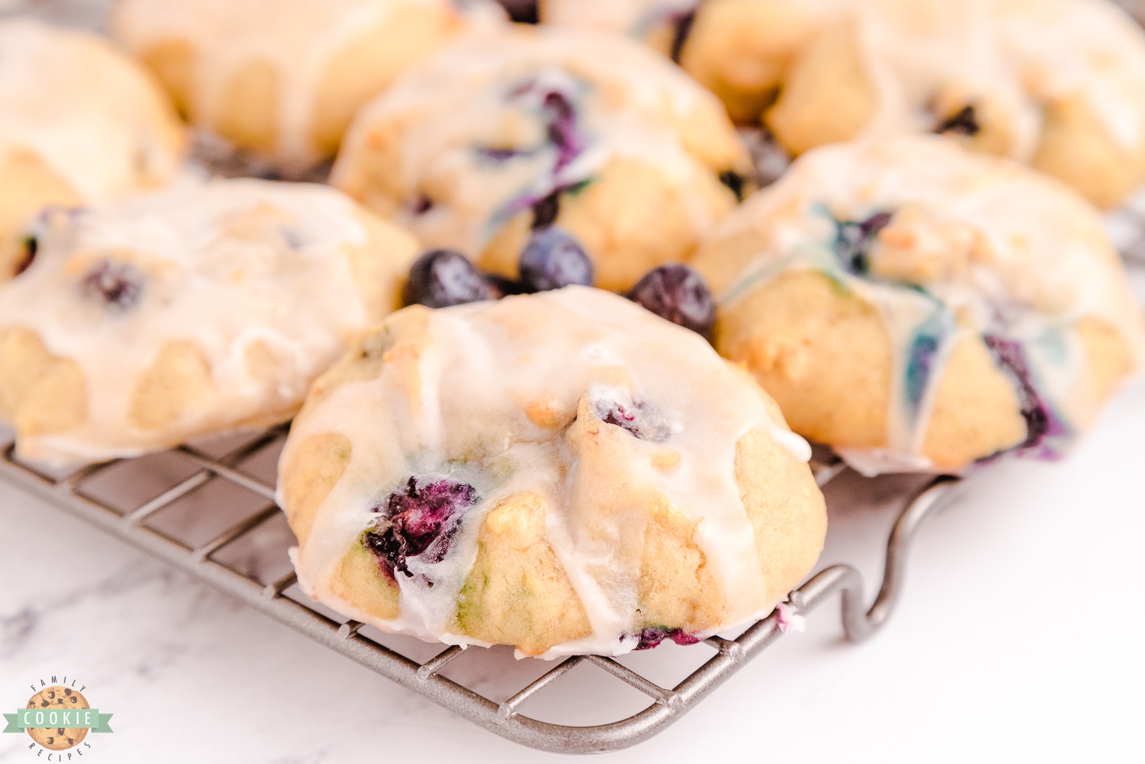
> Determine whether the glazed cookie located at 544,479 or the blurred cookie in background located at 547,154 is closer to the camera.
the glazed cookie
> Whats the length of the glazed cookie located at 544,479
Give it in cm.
6.2 centimeters
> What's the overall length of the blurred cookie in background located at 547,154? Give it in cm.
6.2 centimeters
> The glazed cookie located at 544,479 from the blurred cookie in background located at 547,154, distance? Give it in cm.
7.3 centimeters
